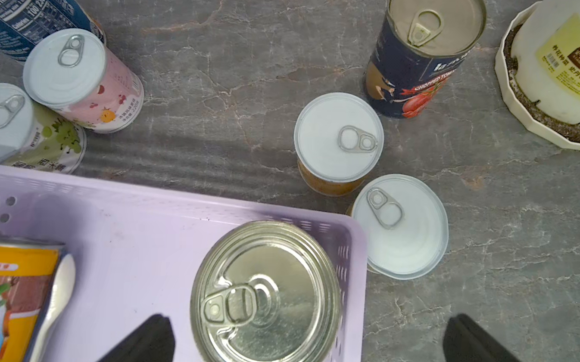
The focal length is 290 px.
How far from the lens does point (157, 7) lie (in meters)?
0.35

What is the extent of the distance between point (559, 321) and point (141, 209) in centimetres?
40.2

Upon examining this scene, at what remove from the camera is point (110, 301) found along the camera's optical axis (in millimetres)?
281

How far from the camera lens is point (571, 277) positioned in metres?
0.26

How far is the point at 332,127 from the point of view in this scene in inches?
9.52

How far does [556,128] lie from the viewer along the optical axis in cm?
28.2

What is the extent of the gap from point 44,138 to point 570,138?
50.4 centimetres

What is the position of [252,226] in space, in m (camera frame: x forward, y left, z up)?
(0.176, 0.022, -0.025)

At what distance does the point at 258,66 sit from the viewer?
32.5 cm

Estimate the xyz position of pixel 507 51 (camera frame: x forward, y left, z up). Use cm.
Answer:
(30.6, -24.3, 13.5)

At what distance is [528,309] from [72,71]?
1.513 feet

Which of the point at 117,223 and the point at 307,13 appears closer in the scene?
the point at 117,223

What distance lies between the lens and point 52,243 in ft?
0.89

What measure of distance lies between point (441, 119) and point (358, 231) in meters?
0.18

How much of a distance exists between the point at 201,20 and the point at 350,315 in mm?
334

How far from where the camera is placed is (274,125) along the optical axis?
0.31 meters

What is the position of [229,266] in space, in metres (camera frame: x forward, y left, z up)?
(0.174, 0.035, -0.046)

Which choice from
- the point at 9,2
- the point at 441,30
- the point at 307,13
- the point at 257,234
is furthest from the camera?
the point at 307,13

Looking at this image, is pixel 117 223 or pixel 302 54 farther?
pixel 302 54

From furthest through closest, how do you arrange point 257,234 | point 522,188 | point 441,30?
1. point 522,188
2. point 441,30
3. point 257,234

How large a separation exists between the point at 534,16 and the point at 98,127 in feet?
1.49

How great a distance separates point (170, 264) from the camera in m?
0.28

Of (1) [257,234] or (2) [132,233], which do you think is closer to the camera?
(1) [257,234]
